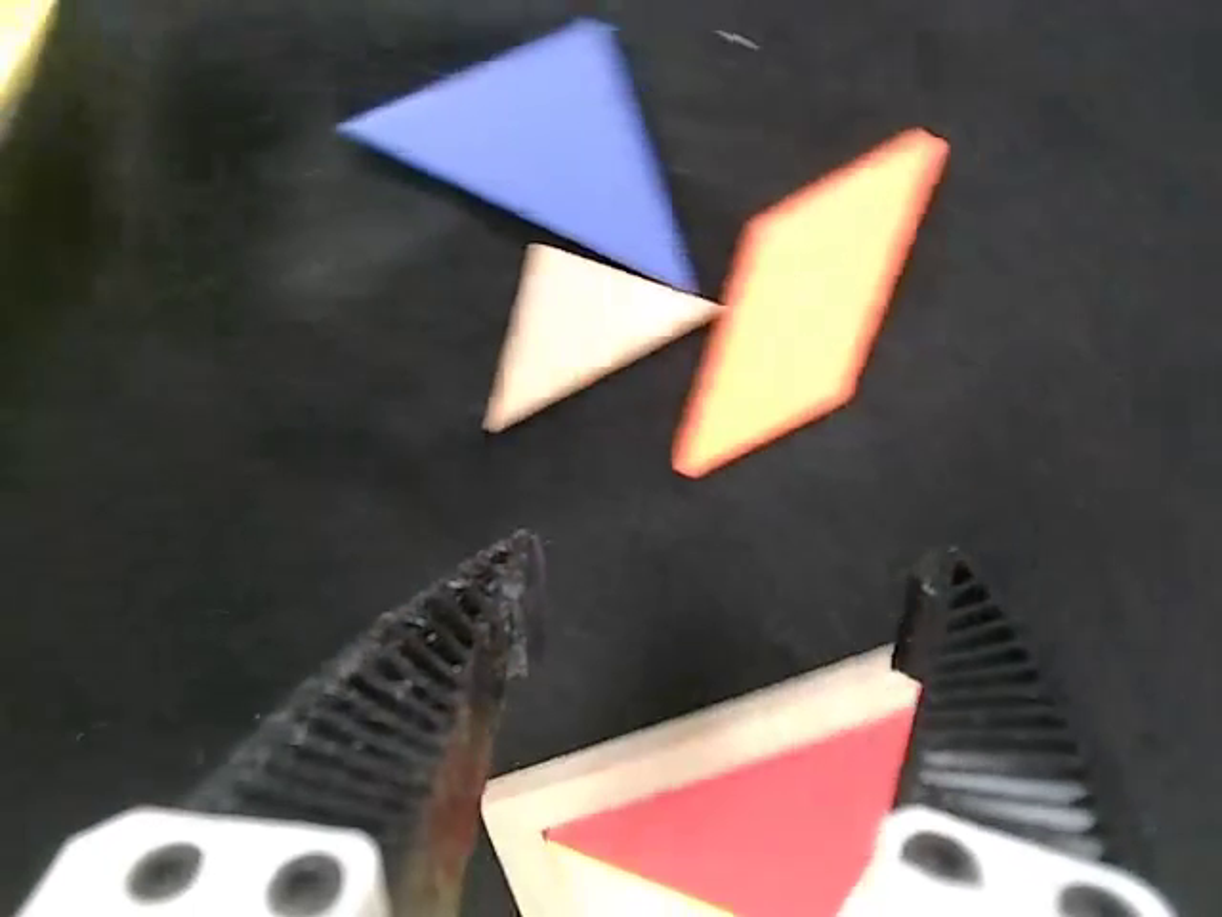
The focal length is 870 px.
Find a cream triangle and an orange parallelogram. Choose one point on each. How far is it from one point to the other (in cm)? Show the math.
Cream triangle: at (573, 323), depth ~ 16.3 cm
Orange parallelogram: at (814, 295), depth ~ 16.7 cm
Gap in the image plane ~ 4.7 cm
Depth gap = 16.7 - 16.3 = 0.4 cm
Distance = sqrt(gap in the image plane**2 + depth gap**2) = sqrt(4.7**2 + 0.4**2) = 4.7 cm
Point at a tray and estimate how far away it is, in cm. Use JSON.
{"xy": [629, 767], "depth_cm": 19.0}
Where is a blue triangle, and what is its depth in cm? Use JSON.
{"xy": [545, 142], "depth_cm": 15.1}
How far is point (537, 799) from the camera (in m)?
0.19
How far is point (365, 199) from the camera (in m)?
0.16
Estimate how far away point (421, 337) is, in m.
0.16
